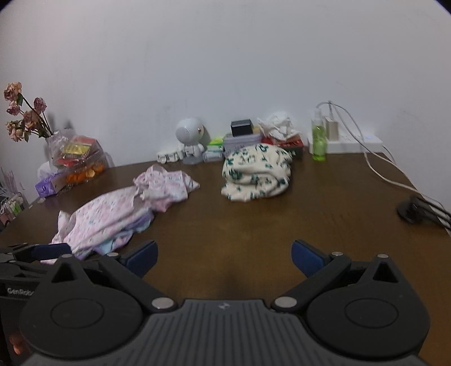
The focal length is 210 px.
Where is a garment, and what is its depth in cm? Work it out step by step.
Location: (254, 172)
Edge pixels: (222, 171), (290, 174)
Span in the image = √((290 − 222)² + (174 − 171)²) = 68 px
Physical span ≈ 12.7 cm
Depth = focal length × physical span / span in the image = 210 × 12.7 / 68 = 39.2 cm
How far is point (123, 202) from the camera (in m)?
0.370
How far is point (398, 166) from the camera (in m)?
0.489
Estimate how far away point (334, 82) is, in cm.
44.6
